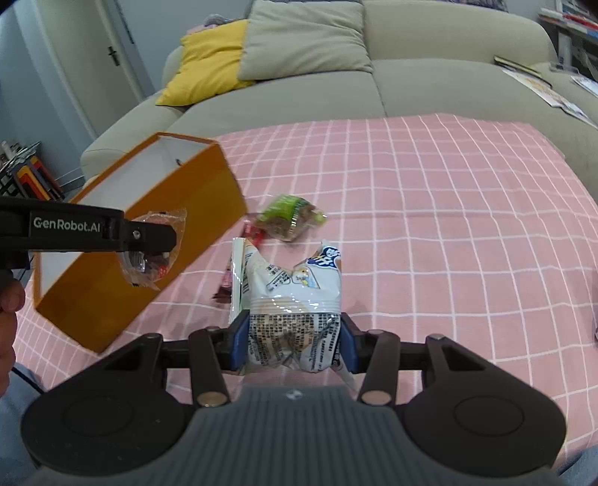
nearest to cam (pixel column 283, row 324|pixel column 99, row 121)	pixel column 283, row 324
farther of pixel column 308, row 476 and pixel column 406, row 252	pixel column 406, row 252
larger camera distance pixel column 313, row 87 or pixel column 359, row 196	pixel column 313, row 87
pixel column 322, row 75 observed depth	74 centimetres
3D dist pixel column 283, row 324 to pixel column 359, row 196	27 centimetres
